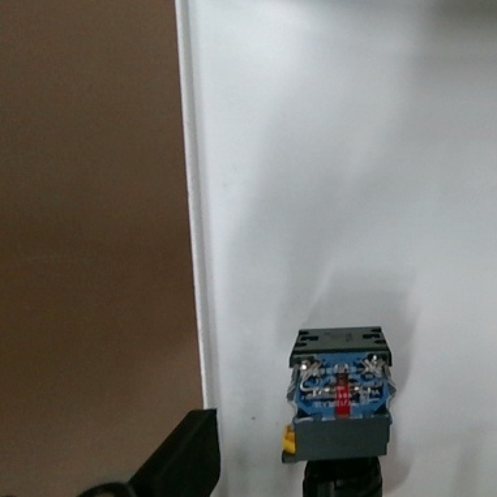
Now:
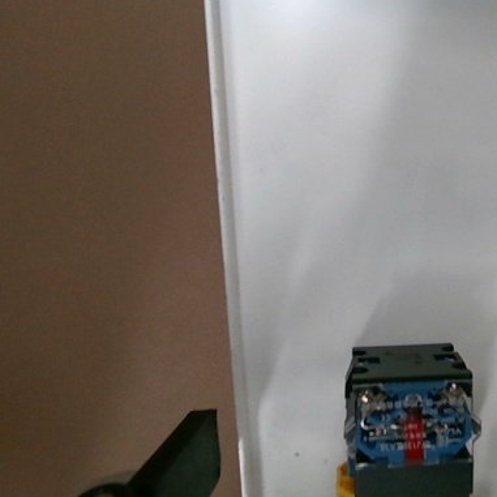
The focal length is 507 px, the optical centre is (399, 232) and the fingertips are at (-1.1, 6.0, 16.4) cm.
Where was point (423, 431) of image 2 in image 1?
[349, 392]
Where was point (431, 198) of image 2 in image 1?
[363, 210]
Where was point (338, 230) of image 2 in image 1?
[288, 234]
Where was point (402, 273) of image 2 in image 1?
[340, 270]
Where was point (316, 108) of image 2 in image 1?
[270, 136]
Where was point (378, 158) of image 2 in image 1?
[321, 177]
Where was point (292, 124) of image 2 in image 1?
[251, 149]
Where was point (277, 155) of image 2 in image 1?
[237, 173]
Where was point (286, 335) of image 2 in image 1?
[245, 319]
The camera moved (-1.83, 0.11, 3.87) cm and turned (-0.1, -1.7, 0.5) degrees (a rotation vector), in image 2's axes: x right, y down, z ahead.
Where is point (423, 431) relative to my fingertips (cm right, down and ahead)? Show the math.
Match in image 1: (349, 392)
Lens distortion: small
Without the rotation = (349, 392) rotated by (0.1, 1.7, -0.5) degrees = (366, 391)
Shift in x = 366 − 423 = -57 px
Pixels from centre = 366 − 399 = -33 px
Depth = (focal length × move right − pixels from centre × move ahead) ÷ shift = (507 × (-1.83) − (-33) × 3.87) ÷ (-57) = (-927.81 − (-127.71)) ÷ (-57) = -800.1 ÷ (-57) = 14.0 cm
Right of the camera = (x − centre x) × depth ÷ focal length = (423 − 399) × 14.0 ÷ 507 = 0.7 cm
Down from the camera = (y − centre y) × depth ÷ focal length = (431 − 232) × 14.0 ÷ 507 = 5.5 cm
From the fingertips = (right, down, depth) − fingertips = (0.7, 5.5, 14.0) − (-1.1, 6.0, 16.4) = (1.8, -0.5, -2.4) cm
Would closing now pinch that exact spot? yes
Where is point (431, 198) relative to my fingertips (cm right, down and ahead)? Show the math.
Match in image 1: (363, 210)
Lens distortion: small
Without the rotation = (363, 210) rotated by (0.1, 1.7, -0.5) degrees = (378, 209)
Shift in x = 378 − 431 = -53 px
Pixels from centre = 378 − 399 = -21 px
Depth = (focal length × move right − pixels from centre × move ahead) ÷ shift = (507 × (-1.83) − (-21) × 3.87) ÷ (-53) = (-927.81 − (-81.27)) ÷ (-53) = -846.54 ÷ (-53) = 16.0 cm
Right of the camera = (x − centre x) × depth ÷ focal length = (431 − 399) × 16.0 ÷ 507 = 1.0 cm
Down from the camera = (y − centre y) × depth ÷ focal length = (198 − 232) × 16.0 ÷ 507 = -1.1 cm
From the fingertips = (right, down, depth) − fingertips = (1.0, -1.1, 16.0) − (-1.1, 6.0, 16.4) = (2.1, -7.1, -0.4) cm
Would closing now pinch that exact spot? no
